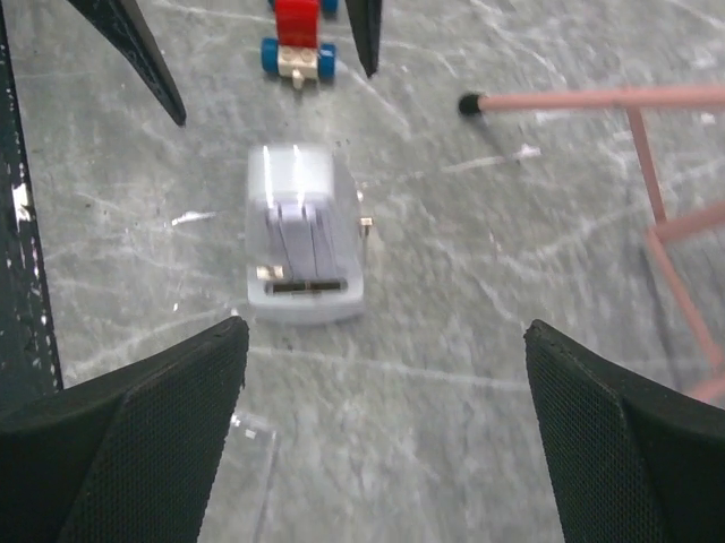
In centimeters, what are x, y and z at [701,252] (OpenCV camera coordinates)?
(32.2, -1.8, 44.0)

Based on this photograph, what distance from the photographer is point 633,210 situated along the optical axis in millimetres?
441

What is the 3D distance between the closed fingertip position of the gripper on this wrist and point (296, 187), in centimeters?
9.6

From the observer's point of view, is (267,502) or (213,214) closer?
(267,502)

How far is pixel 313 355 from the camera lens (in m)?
0.404

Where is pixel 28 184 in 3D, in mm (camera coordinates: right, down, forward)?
(-264, -69, 409)

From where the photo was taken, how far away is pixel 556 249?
0.431 meters

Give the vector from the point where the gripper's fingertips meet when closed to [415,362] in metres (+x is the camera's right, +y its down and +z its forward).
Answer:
(0.038, 0.058, 0.260)

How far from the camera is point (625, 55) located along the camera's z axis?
46.3 centimetres

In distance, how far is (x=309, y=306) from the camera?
380 millimetres

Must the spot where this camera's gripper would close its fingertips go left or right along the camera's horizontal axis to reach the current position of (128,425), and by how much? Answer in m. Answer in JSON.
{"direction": "left", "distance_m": 0.048}

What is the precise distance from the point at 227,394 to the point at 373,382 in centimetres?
27.5

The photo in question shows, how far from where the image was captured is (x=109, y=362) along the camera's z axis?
15.50 inches

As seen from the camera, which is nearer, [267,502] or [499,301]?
[267,502]

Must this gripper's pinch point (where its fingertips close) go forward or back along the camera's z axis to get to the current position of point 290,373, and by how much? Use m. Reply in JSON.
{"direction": "forward", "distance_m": 0.252}

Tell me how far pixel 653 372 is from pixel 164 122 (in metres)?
0.477

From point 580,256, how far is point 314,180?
30.6 centimetres

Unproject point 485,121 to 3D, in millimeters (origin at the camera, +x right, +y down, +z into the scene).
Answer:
(113, -138, 443)

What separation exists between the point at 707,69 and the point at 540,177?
0.222m

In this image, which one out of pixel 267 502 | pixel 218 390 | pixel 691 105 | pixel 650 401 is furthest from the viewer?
pixel 267 502

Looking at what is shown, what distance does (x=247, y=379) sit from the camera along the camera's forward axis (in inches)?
15.69

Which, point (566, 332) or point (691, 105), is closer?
point (691, 105)

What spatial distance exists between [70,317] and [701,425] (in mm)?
428

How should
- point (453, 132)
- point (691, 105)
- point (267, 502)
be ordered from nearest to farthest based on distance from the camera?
point (691, 105)
point (267, 502)
point (453, 132)

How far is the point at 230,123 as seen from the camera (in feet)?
1.399

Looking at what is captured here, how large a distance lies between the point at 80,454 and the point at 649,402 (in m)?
0.093

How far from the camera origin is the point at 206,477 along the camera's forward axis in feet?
0.413
